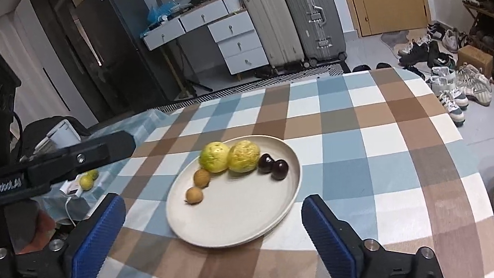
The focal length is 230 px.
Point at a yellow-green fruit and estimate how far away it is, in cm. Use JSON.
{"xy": [244, 153], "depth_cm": 33.0}
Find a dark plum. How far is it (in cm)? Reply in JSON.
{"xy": [280, 169], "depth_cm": 30.5}
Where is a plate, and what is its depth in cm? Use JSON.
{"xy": [240, 207], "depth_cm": 30.3}
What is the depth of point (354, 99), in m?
0.384
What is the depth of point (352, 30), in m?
2.200
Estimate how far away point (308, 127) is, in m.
0.380
